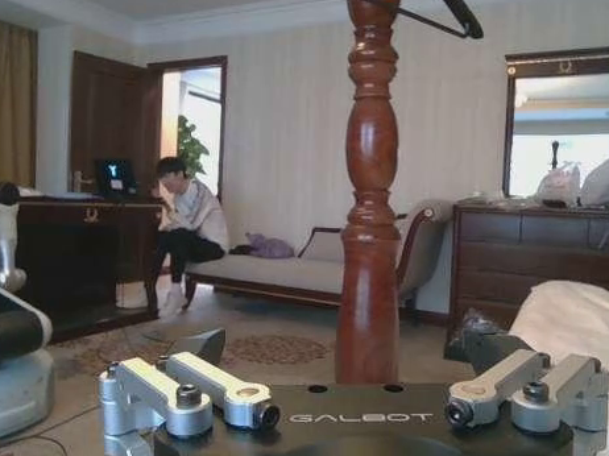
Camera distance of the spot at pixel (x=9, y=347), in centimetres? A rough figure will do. 170 cm
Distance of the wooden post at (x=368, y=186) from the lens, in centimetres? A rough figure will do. 75 cm
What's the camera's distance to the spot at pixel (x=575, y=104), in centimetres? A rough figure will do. 322 cm
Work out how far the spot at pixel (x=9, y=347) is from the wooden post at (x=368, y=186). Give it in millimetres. 1482 mm
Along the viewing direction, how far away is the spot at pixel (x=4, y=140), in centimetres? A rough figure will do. 454 cm
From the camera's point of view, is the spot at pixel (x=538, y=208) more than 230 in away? nope
